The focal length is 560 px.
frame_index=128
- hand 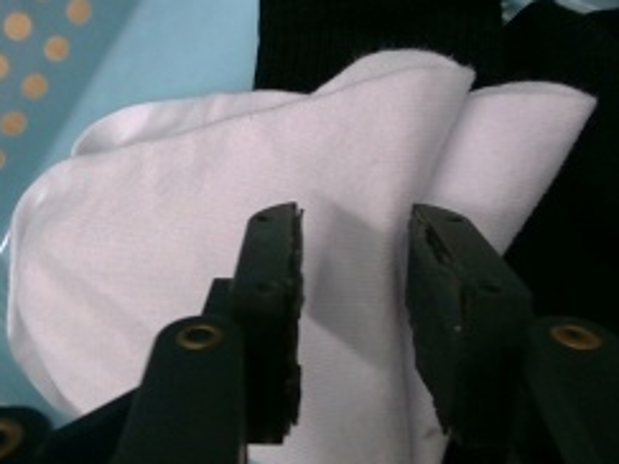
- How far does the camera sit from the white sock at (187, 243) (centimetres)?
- 13.8 centimetres
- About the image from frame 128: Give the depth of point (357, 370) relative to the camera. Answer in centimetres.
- 10.2 centimetres
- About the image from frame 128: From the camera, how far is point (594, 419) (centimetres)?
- 5.6 centimetres
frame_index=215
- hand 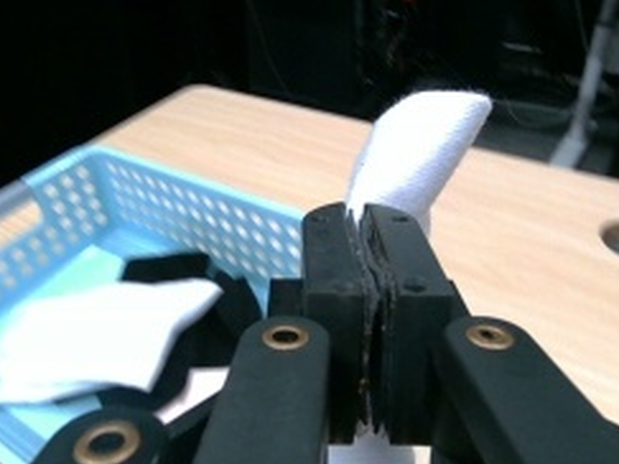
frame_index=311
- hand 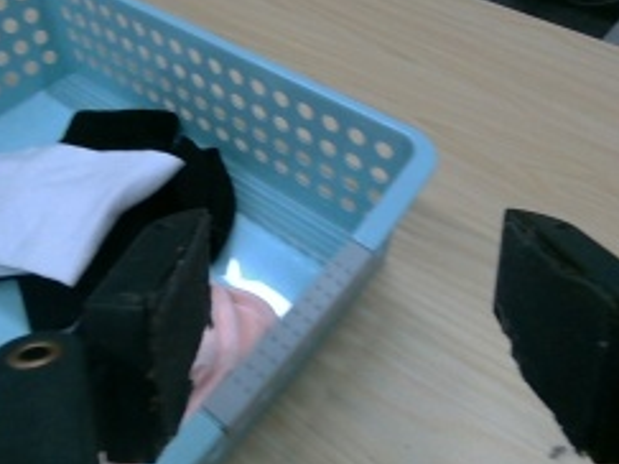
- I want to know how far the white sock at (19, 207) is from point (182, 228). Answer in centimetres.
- 21.8 centimetres
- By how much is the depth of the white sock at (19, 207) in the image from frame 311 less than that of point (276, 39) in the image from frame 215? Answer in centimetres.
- 136.5 centimetres
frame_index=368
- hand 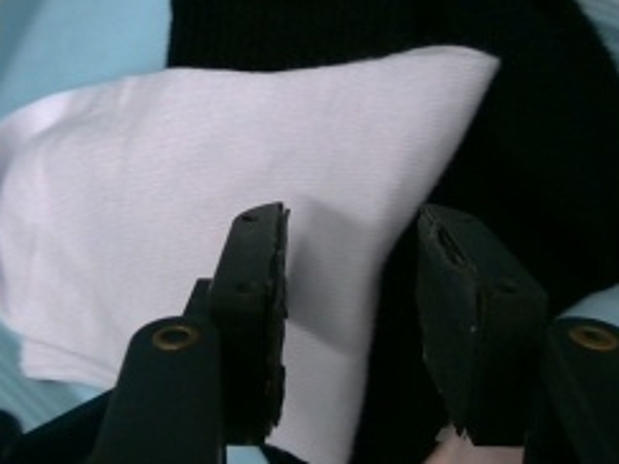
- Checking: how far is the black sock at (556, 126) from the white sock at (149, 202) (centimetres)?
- 9.1 centimetres
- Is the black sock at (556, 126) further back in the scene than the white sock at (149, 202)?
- No
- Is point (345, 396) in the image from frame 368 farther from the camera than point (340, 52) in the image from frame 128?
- No
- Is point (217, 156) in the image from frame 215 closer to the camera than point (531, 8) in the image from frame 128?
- No
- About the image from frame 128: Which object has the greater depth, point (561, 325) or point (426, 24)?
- Point (426, 24)
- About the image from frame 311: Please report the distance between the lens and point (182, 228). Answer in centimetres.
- 9.0 centimetres
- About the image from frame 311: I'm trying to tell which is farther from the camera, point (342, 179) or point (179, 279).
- Point (342, 179)
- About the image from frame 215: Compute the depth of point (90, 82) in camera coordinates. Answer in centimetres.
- 151.9 centimetres
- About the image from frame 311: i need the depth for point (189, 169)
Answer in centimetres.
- 29.9 centimetres
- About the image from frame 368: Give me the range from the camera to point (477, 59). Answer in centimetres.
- 10.5 centimetres
